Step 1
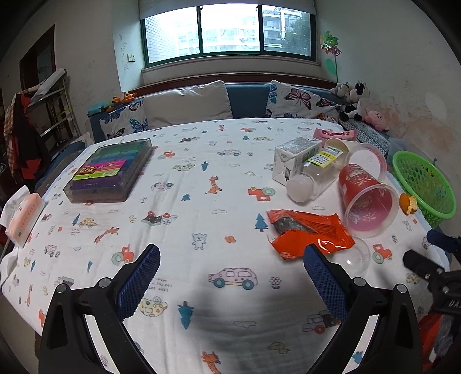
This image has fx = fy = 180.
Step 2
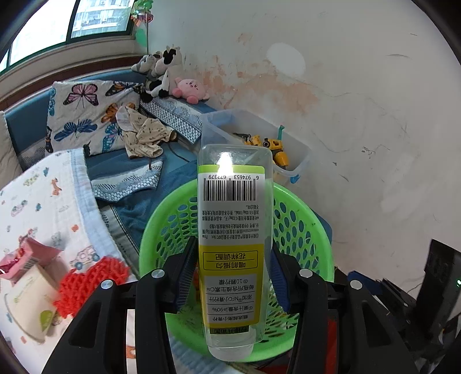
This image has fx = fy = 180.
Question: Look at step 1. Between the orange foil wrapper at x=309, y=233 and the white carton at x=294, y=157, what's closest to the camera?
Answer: the orange foil wrapper

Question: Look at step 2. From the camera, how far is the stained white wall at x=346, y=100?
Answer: 52.7 cm

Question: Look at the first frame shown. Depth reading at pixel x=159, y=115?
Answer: 105.0 cm

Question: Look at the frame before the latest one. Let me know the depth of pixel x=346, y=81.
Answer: 112.2 cm

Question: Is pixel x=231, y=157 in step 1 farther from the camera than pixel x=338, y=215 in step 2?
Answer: no

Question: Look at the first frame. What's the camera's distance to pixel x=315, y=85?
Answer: 132.5 cm

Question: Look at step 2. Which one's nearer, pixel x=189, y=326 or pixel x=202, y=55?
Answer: pixel x=189, y=326

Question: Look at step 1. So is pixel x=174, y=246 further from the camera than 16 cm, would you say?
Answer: yes

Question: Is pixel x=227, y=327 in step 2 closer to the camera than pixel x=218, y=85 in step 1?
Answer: yes

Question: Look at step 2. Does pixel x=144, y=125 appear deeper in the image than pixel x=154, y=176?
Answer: yes

